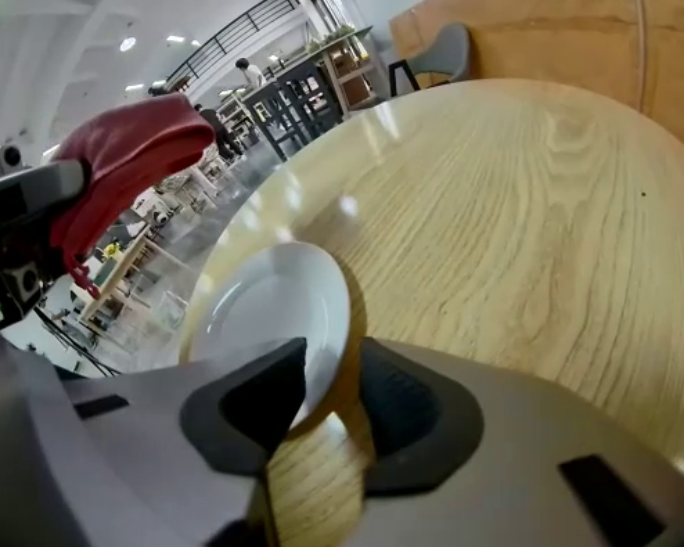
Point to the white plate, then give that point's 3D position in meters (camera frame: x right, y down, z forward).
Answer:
[272,310], at (-0.054, 0.030, 0.160)

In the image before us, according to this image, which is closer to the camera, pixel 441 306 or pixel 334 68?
pixel 441 306

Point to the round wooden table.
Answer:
(536, 236)

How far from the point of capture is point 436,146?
181 mm

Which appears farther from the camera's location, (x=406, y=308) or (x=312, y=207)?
(x=312, y=207)

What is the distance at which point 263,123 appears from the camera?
6.014 feet

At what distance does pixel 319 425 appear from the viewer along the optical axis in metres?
0.10

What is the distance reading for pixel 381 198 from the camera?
6.93 inches

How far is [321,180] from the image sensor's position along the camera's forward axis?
0.807 feet

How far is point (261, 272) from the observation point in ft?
0.60

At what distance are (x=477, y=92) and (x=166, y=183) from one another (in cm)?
328.7

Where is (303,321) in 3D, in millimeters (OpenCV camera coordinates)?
(-25, 33, 141)

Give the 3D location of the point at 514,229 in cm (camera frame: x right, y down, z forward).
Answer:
(10.7, -2.3, 10.7)

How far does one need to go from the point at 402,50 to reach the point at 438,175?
68.75 inches

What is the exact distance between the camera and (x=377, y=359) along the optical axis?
97 mm

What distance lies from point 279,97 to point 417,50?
4.911 ft

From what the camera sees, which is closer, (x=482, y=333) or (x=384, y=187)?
(x=482, y=333)

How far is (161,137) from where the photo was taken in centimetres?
8.3

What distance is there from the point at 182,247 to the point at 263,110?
209.8 centimetres
